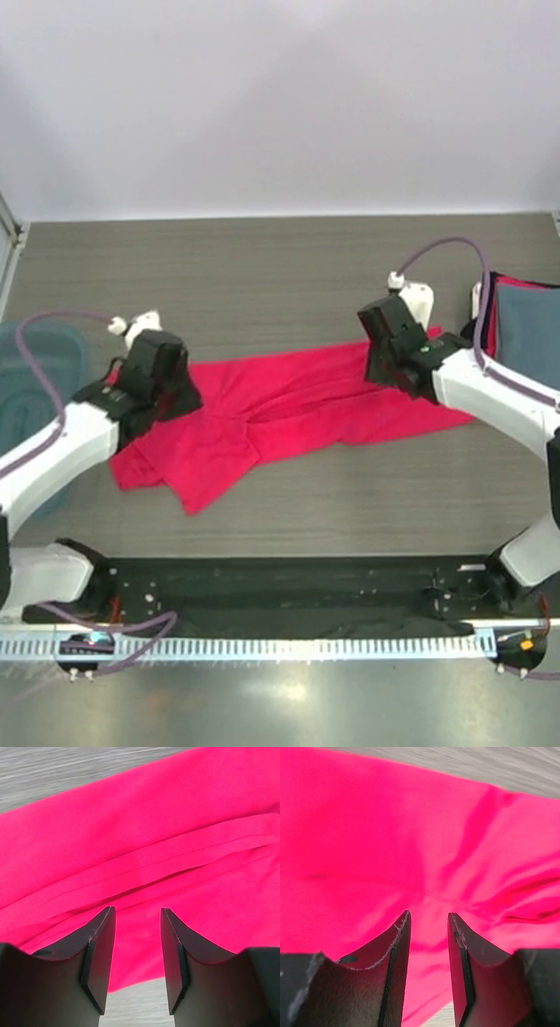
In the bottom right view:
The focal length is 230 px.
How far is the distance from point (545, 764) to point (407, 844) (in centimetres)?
17.2

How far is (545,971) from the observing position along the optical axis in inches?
1.25

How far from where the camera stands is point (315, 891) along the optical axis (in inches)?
7.57

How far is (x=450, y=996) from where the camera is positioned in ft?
0.827

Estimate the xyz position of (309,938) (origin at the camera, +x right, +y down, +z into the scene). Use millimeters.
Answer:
(-92, 44, 198)

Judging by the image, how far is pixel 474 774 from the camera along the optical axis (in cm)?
21.6

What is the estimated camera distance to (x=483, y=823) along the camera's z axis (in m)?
0.222

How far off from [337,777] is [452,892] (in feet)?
0.463

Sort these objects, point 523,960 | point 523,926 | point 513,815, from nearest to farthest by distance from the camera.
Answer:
point 523,960 < point 513,815 < point 523,926

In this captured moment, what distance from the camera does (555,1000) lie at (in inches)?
1.15

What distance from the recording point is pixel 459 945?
9.0 centimetres

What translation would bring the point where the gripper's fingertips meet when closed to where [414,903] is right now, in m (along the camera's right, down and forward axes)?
(-0.012, -0.003, 0.070)

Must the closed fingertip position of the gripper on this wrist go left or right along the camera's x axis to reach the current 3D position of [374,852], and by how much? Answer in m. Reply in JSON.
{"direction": "left", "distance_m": 0.047}

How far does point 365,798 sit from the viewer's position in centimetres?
19.4

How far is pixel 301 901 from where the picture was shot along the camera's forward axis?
0.624 ft

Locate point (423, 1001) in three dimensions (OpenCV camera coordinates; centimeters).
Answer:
(0.4, 12.4, 24.5)

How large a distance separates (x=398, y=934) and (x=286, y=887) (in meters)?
0.128

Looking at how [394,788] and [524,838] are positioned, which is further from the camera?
[524,838]

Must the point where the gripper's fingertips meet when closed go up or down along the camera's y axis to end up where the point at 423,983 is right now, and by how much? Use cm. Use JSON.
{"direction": "down", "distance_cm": 8.3}

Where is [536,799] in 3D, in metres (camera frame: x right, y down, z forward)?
(0.125, -0.094, 0.237)

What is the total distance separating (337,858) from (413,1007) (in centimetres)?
17.1

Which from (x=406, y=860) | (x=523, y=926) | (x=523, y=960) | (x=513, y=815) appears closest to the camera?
(x=523, y=960)

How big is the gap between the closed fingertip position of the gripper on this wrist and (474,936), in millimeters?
54

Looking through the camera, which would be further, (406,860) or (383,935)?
(406,860)

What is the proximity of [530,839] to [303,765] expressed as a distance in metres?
0.223

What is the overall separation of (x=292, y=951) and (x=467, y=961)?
176 millimetres

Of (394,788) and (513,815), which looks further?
(513,815)
